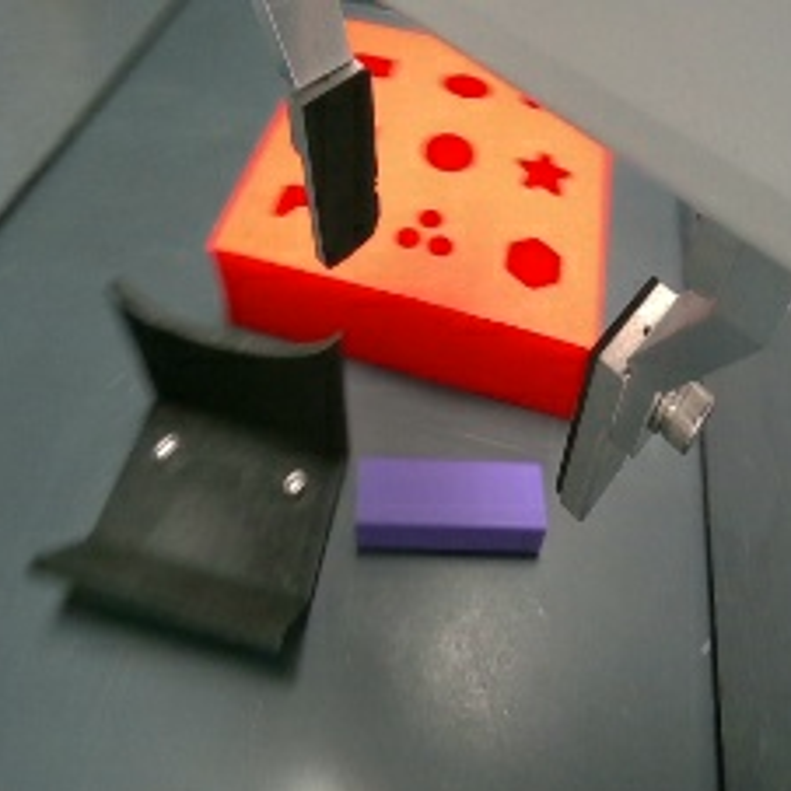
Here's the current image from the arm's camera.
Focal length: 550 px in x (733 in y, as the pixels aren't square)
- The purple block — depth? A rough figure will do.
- About 29cm
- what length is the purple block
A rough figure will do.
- About 10cm
